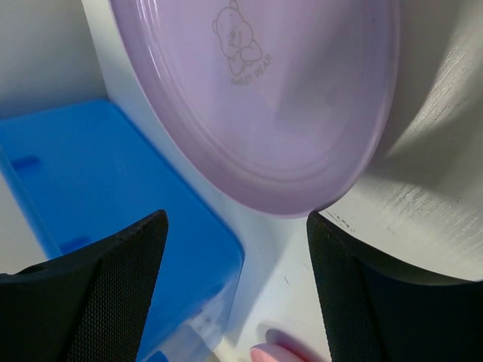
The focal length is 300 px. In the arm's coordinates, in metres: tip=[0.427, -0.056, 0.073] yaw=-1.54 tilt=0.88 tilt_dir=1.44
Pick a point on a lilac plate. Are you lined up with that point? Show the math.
Lilac plate: pixel (270, 90)
Going straight down, the gripper lands at: (298, 178)
Offset right in the image ~ -0.032 m
Offset up in the image ~ 0.040 m
Image right, in the arm's axes = (cos(yaw), sin(yaw)) = (cos(-1.54), sin(-1.54)) = (0.031, -1.000)
Image up, in the arm's axes = (-sin(yaw), cos(yaw)) = (1.000, 0.031)
Move = offset right * image right + offset up * image up = -0.032 * (0.031, -1.000) + 0.040 * (1.000, 0.031) = (0.039, 0.033) m
Goal = tip + move = (0.427, -0.056) + (0.039, 0.033) = (0.466, -0.023) m
Length of the move = sqrt(0.039**2 + 0.033**2) = 0.051 m
Lined up (within 0.02 m)? 0.051 >= 0.02, so no
